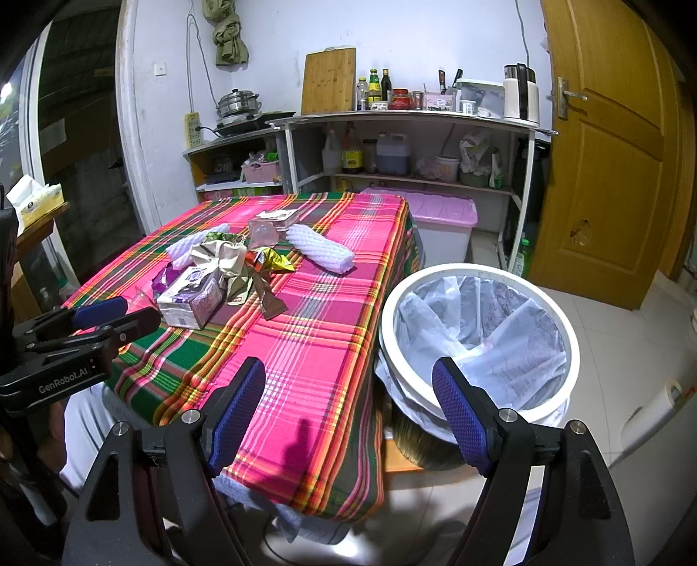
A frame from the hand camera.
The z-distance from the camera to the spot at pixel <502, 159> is 102.3 cm.
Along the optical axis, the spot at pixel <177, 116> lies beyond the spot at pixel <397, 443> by 67.1 cm.
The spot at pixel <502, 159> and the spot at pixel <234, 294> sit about 131.6 cm from each other.
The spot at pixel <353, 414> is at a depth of 18.9 cm.
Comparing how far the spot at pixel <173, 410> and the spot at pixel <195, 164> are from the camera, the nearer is the spot at pixel <173, 410>.
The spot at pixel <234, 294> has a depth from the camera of 29.4 cm.
